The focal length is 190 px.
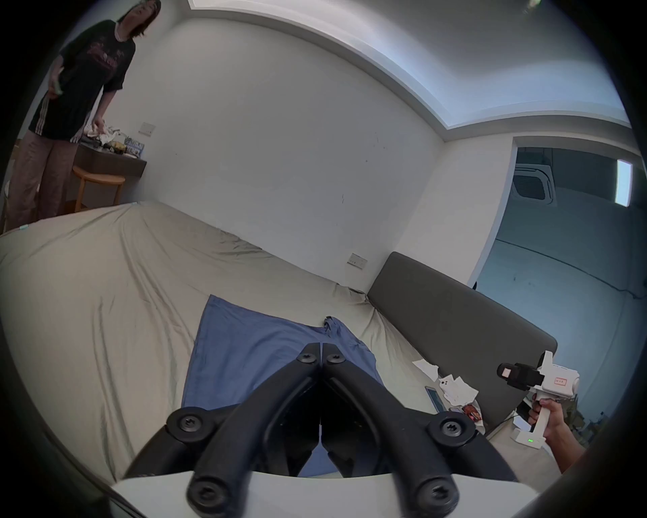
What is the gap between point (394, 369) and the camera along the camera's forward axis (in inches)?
28.18

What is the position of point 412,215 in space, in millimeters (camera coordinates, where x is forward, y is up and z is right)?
(1675, 428, 851)

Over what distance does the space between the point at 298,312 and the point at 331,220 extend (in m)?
0.885

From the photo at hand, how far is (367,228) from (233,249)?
107.5cm

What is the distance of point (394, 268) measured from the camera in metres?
1.554

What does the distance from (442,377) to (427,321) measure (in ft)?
1.206

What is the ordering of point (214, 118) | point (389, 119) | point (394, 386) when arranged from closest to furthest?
point (394, 386) → point (214, 118) → point (389, 119)

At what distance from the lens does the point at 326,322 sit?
0.818 meters

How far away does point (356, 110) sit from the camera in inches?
49.79

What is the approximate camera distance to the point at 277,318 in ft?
2.260

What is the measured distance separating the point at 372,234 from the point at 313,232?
1.703 feet

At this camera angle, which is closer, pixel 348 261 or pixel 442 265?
pixel 442 265

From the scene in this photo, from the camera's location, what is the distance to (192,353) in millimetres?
335

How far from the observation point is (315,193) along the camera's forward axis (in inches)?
55.27

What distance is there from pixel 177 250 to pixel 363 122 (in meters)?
1.604

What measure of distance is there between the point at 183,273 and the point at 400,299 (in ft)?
4.411

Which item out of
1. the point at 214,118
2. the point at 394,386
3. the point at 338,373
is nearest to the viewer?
the point at 338,373

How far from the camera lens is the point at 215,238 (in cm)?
108.6

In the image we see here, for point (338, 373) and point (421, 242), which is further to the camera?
point (421, 242)

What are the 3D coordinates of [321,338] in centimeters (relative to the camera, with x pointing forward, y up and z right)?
(70.6, -30.6, -0.7)

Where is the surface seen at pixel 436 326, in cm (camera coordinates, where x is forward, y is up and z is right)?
(97.0, -39.3, 67.1)

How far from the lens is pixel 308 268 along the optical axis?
156.9 centimetres
